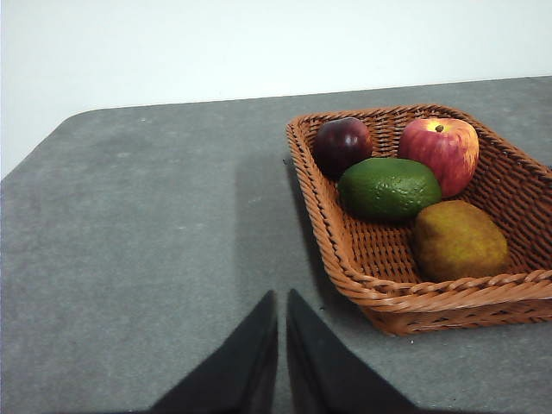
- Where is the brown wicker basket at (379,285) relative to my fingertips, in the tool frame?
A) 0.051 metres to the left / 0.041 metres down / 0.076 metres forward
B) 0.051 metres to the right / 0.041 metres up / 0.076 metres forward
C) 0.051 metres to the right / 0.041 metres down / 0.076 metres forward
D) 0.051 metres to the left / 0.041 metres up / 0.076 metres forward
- C) 0.051 metres to the right / 0.041 metres down / 0.076 metres forward
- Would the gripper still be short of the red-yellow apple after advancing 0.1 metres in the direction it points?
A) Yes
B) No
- A) Yes
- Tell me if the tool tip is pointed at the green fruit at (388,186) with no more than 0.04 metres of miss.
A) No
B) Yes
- A) No
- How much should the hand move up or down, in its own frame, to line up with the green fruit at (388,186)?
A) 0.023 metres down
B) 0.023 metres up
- A) 0.023 metres down
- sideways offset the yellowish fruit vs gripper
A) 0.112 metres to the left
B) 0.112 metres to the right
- B) 0.112 metres to the right
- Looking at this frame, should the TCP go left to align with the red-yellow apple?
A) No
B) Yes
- A) No
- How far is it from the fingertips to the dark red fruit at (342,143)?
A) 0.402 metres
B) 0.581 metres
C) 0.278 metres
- C) 0.278 metres
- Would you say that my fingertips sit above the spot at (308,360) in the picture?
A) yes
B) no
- A) yes
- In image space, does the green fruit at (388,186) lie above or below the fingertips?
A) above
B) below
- A) above
